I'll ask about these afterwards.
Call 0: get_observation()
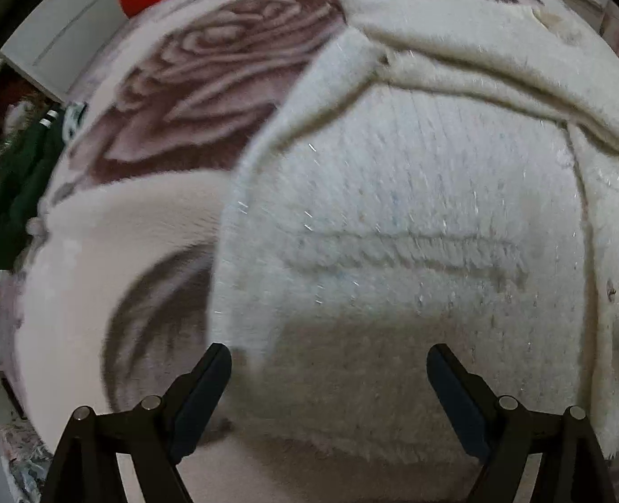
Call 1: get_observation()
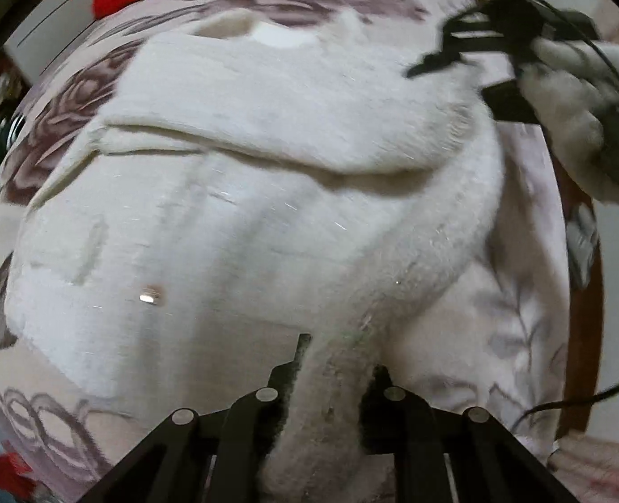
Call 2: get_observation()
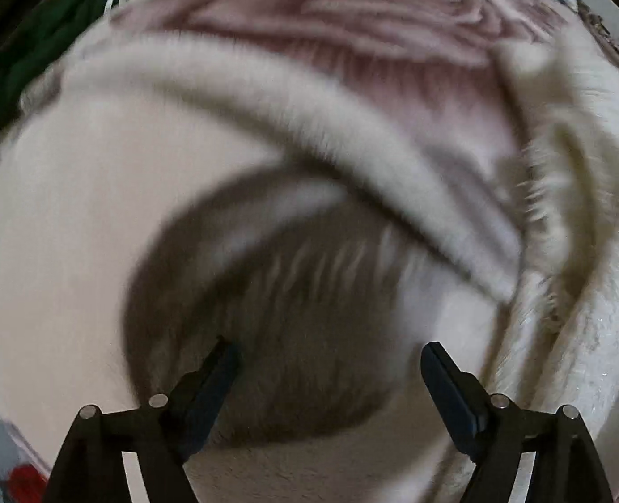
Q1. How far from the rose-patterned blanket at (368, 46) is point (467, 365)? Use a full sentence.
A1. distance from point (467, 365) to the rose-patterned blanket at (368, 46) is roughly 7.1 in

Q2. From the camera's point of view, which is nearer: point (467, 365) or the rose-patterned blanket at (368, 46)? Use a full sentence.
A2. Of point (467, 365) and the rose-patterned blanket at (368, 46), the lower depth value goes to point (467, 365).

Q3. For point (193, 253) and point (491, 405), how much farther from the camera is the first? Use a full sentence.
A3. Depth-wise, point (193, 253) exceeds point (491, 405) by 2.1 in.

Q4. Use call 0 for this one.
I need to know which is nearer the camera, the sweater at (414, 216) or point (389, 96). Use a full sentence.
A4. Between the sweater at (414, 216) and point (389, 96), the one that comes first in depth is the sweater at (414, 216).

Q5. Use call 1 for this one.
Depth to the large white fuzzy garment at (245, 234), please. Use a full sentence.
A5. The large white fuzzy garment at (245, 234) appears at a camera distance of 8.1 in.

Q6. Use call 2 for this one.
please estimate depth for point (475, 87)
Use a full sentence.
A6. Point (475, 87) lies at roughly 5.0 in from the camera.

